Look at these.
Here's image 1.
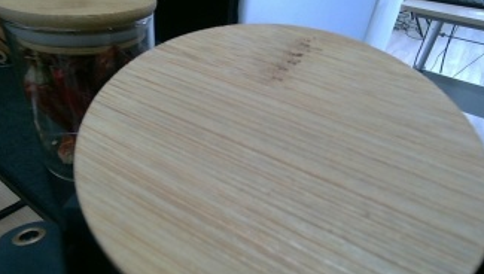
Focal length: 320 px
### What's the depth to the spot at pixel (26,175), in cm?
16.5

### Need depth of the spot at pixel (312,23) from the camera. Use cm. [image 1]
169.0

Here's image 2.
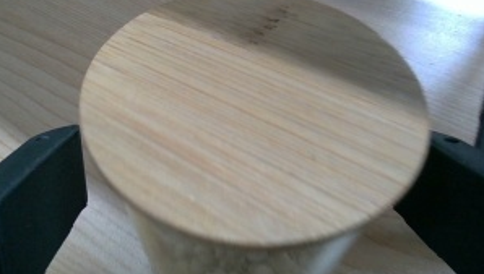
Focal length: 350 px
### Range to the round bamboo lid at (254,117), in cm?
6.6

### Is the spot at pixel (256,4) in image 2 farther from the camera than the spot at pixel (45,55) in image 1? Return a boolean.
False

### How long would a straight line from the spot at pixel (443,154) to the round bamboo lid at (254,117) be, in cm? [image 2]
4.5

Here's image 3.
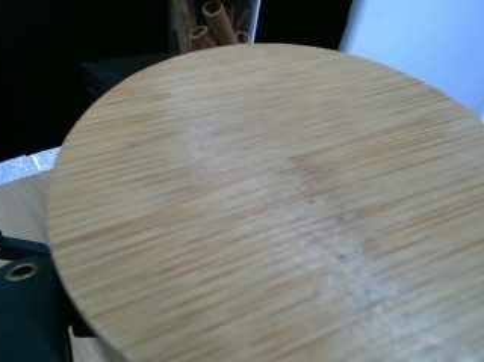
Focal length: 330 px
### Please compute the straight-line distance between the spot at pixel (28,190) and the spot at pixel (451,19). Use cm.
166.4

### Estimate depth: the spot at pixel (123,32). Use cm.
118.8

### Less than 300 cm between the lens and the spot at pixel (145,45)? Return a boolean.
True

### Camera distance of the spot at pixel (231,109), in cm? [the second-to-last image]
6.7

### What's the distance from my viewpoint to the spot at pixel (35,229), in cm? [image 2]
6.8

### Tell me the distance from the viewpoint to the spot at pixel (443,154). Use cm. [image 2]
8.1

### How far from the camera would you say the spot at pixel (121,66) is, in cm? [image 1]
13.9

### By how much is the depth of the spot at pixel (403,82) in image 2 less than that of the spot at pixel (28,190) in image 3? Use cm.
36.7

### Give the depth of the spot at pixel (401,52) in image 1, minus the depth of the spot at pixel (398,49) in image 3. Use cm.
154.0

